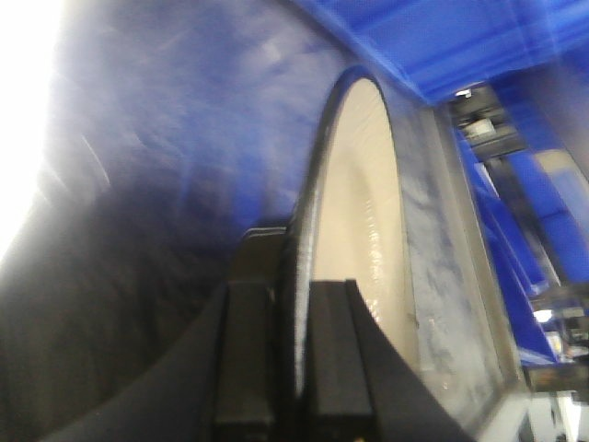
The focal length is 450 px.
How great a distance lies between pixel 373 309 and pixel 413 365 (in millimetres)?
75

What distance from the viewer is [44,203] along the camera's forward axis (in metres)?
0.168

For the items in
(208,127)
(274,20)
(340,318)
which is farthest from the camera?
(274,20)

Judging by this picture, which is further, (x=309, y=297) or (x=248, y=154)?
(x=248, y=154)

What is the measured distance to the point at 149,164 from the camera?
213 millimetres

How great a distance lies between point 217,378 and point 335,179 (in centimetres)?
12.8

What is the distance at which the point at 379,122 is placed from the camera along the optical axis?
0.225 metres

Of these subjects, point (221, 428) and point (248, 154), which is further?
point (248, 154)

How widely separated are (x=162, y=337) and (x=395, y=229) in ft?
0.441

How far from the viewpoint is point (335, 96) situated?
152 millimetres

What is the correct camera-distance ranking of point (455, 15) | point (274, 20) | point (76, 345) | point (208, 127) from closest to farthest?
point (76, 345) → point (208, 127) → point (274, 20) → point (455, 15)

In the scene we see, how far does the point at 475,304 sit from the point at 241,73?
1.450 ft

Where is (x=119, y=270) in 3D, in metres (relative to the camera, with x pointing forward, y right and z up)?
(0.183, -0.067, -0.028)

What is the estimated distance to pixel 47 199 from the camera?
0.554 feet

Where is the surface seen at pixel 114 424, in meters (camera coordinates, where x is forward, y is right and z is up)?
(0.062, -0.023, -0.031)

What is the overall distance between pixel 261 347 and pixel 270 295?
0.050 feet

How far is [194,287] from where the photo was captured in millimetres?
215

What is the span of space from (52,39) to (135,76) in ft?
0.132

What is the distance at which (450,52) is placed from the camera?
0.510m

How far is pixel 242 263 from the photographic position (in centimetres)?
13.1

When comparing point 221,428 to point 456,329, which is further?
point 456,329

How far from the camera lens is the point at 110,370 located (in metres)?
0.168

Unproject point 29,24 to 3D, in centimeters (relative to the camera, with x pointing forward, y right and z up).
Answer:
(18.7, -10.4, 7.2)
